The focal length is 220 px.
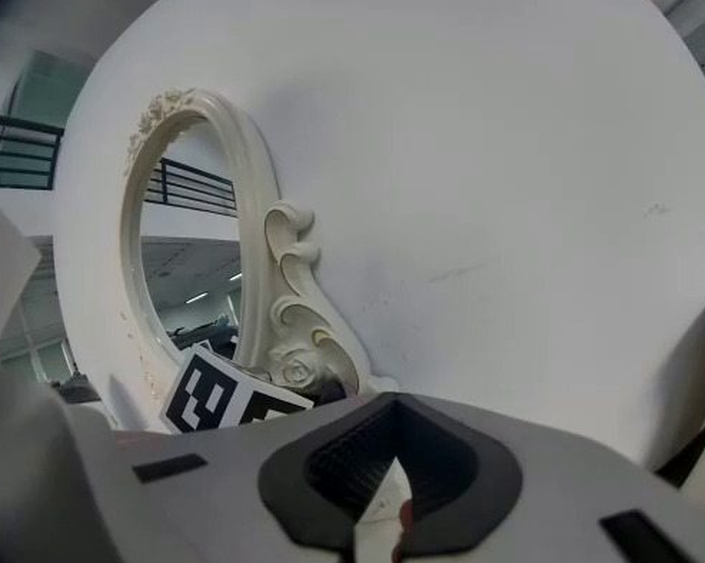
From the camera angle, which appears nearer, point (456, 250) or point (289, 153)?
point (456, 250)

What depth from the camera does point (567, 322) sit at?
22.4cm

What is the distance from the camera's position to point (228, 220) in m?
3.76

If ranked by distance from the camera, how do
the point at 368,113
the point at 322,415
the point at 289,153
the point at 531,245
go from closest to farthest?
the point at 322,415 → the point at 531,245 → the point at 368,113 → the point at 289,153

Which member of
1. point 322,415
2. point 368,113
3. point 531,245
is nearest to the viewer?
point 322,415

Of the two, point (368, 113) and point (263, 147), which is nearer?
point (368, 113)

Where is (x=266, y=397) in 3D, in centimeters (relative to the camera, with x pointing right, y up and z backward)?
(-5.7, -7.4, -12.8)

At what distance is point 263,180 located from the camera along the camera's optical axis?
301 millimetres

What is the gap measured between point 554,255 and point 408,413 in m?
0.31

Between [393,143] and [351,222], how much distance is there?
127mm

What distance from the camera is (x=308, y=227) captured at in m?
0.32

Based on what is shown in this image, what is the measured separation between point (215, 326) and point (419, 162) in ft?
4.64

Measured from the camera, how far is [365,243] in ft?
0.99

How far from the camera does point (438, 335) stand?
11.27 inches

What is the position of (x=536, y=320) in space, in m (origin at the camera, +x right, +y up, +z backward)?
(0.265, -0.056, -0.240)

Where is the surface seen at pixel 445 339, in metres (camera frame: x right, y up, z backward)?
(0.132, -0.084, -0.284)

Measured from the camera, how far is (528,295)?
0.24 m

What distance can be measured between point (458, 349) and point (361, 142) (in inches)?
13.09

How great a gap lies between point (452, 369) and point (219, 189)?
15.522 feet

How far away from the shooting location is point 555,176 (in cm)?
20.7

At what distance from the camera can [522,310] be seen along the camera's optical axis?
0.25 m

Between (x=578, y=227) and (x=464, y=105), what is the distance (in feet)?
0.81

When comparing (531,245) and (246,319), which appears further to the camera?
(246,319)
